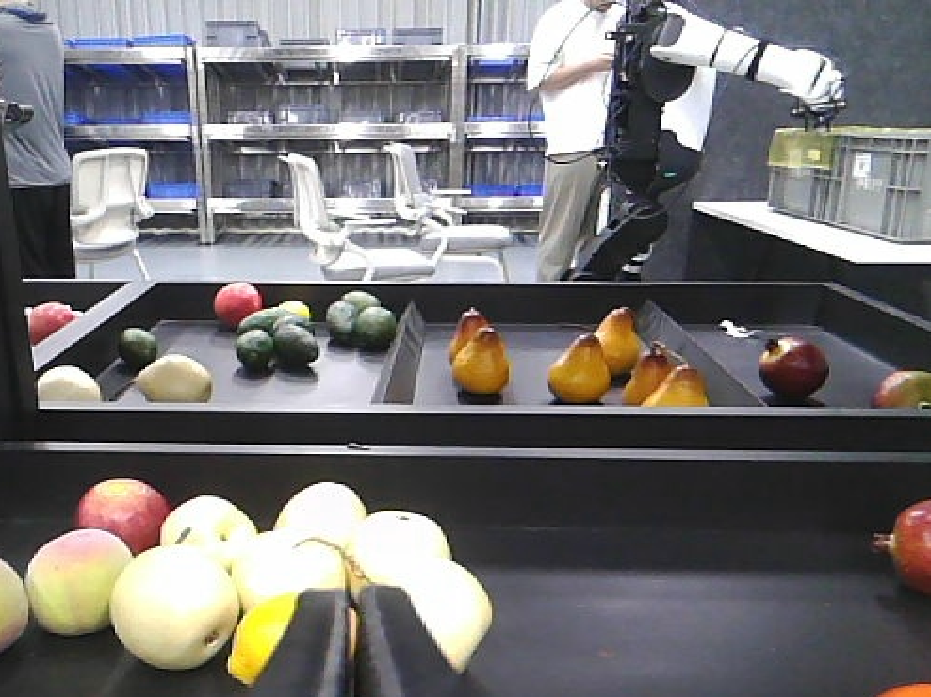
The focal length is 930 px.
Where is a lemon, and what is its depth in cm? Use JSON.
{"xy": [261, 630], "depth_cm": 58.7}
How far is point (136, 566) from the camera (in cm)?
63.9
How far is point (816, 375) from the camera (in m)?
1.164
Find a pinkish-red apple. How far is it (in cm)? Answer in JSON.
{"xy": [121, 507], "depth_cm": 75.3}
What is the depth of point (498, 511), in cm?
85.5
